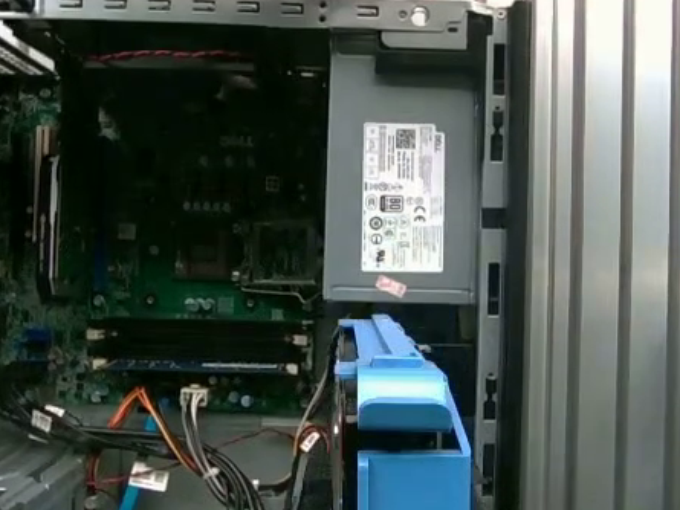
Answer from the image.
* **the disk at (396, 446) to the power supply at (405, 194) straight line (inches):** 8.5
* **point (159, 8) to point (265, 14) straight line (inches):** 2.1
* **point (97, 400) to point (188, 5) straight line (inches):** 11.7
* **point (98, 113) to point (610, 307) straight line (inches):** 16.6
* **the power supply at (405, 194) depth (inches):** 12.5
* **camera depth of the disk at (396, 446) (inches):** 4.4
